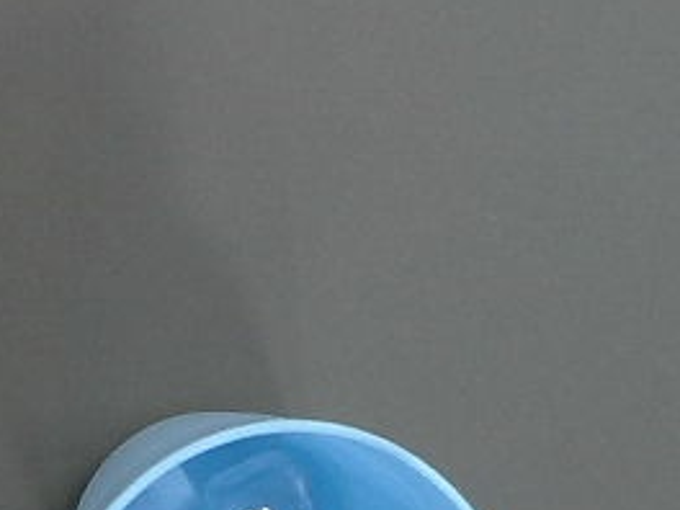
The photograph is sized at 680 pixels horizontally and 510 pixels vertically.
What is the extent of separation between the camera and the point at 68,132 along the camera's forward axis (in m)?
0.258

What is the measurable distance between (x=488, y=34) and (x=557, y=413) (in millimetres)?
91

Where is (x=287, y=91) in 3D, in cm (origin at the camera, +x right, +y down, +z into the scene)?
(-1.2, -3.7, 27.2)

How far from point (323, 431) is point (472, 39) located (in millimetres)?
131

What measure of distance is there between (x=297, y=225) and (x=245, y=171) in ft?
0.056

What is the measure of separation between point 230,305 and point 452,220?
0.056 metres

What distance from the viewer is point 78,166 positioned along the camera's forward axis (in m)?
0.259

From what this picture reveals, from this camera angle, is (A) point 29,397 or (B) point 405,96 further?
(B) point 405,96

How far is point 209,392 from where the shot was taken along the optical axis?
26.8 cm

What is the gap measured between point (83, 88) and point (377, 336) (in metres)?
0.087

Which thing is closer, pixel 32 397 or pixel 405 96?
pixel 32 397

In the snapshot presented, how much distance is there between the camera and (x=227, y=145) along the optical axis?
0.268 metres

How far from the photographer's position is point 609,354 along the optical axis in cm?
29.6

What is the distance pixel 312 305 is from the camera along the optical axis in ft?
0.901

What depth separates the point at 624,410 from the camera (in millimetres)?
297

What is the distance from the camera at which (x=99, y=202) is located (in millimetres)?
260

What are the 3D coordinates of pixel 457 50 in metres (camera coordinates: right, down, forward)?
(0.028, -0.048, 0.284)

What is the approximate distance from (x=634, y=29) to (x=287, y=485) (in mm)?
138

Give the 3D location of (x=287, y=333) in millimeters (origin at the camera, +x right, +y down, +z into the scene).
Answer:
(-12, 18, 273)

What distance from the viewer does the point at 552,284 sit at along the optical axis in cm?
29.1
